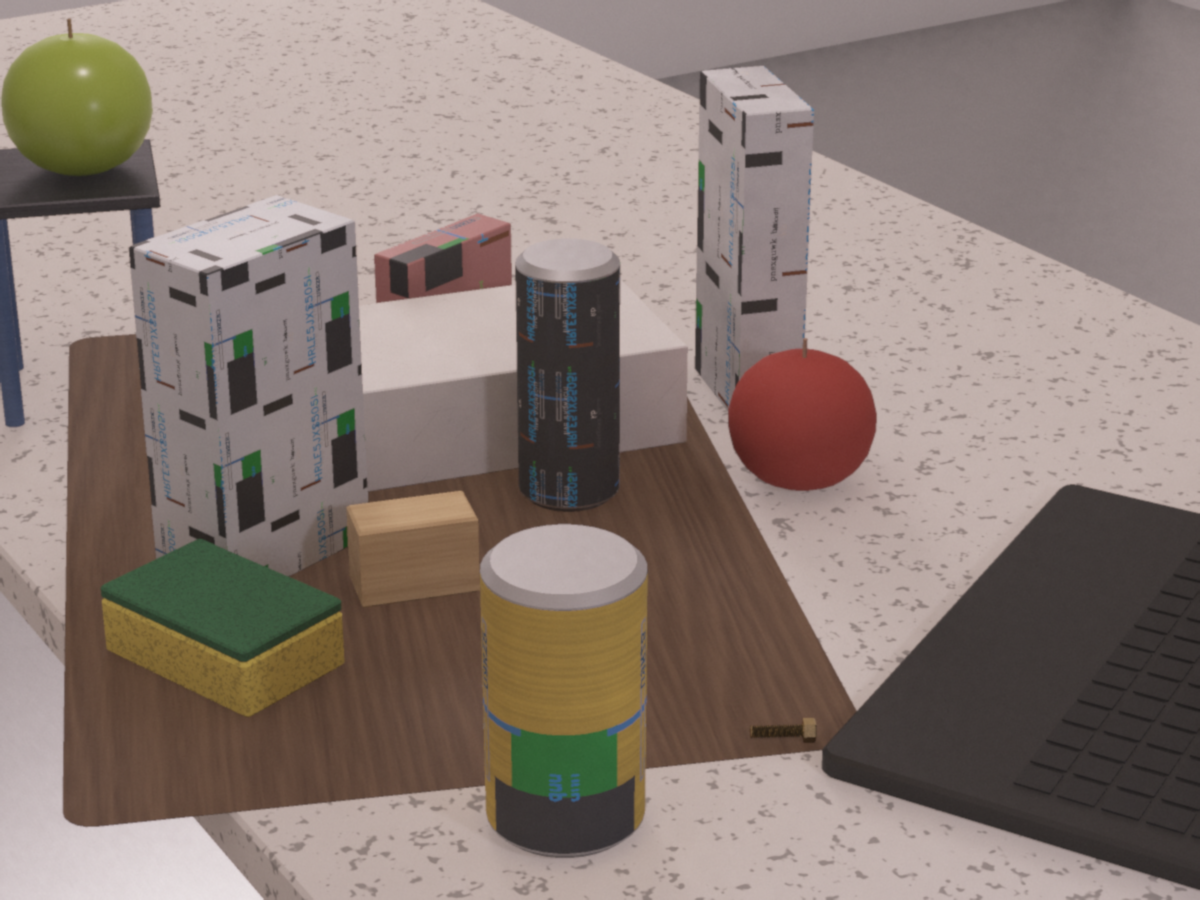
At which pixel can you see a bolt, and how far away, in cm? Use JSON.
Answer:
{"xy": [787, 731], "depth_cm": 106.3}

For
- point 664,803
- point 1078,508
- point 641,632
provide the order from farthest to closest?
1. point 1078,508
2. point 664,803
3. point 641,632

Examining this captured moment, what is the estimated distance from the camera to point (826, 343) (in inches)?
57.68

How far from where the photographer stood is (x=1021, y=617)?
3.745ft

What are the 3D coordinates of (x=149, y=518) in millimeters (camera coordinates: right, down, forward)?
(-232, 35, 1258)

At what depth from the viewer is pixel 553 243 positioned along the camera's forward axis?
1.240 meters

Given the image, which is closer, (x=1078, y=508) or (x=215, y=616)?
(x=215, y=616)

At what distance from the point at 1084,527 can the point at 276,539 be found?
1.319ft

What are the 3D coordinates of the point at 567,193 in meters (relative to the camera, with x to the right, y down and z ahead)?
(-0.023, -0.179, 1.705)

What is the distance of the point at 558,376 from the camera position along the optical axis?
4.026 ft

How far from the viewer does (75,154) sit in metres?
1.308

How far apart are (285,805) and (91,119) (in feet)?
1.475

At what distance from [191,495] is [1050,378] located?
0.526m

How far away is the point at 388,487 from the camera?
4.225 feet

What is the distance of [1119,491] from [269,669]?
0.473 metres

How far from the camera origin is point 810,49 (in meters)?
4.517

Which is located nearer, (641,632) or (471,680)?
(641,632)

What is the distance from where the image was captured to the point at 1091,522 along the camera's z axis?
4.030 feet

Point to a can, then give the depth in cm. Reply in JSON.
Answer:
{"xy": [564, 689], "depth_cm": 94.8}
